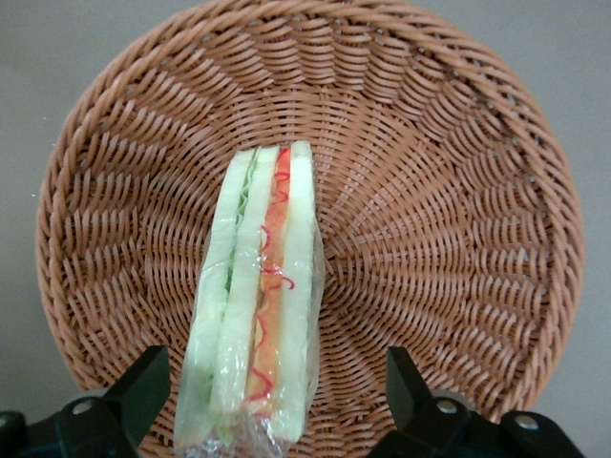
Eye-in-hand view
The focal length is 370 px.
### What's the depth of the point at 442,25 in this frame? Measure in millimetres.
171

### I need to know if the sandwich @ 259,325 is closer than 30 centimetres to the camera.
Yes.

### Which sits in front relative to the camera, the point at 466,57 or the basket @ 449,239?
point at 466,57

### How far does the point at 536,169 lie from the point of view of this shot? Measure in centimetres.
17.9

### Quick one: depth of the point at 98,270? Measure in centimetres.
22.6

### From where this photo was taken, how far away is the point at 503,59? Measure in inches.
8.8

